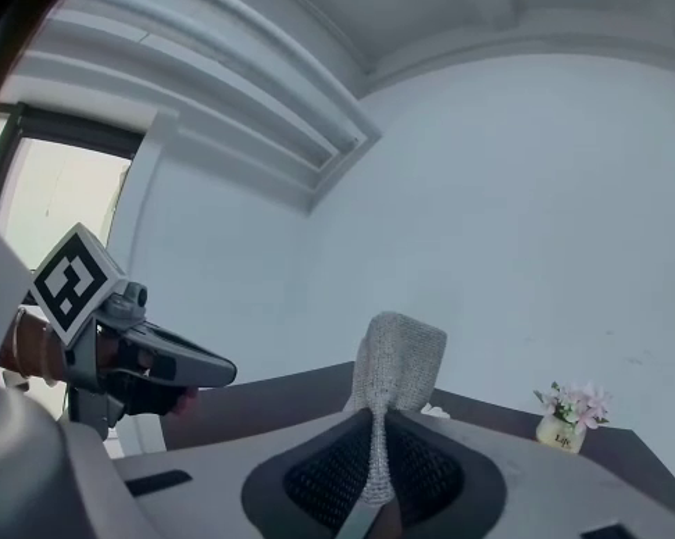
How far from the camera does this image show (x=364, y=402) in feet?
0.327

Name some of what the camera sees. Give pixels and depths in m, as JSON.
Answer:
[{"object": "cloth", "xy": [395, 354], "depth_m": 0.111}]

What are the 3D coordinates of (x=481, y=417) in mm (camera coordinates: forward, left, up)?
(439, -422, -439)

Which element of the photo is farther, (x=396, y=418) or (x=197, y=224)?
(x=197, y=224)

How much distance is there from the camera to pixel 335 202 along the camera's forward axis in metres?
1.382

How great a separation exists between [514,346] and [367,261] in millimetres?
766

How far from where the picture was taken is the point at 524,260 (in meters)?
0.582

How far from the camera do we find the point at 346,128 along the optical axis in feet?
4.214

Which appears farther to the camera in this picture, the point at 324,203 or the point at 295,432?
the point at 324,203

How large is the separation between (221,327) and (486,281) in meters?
1.296

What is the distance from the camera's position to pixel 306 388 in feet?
2.040

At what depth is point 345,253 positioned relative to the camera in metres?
1.201

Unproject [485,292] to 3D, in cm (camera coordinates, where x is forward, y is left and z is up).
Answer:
(65.6, -54.3, -7.1)

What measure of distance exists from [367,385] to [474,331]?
0.743m

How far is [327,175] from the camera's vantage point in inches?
59.86

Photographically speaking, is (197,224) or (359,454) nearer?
(359,454)

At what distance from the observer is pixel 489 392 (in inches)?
21.28

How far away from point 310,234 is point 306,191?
33.6 cm
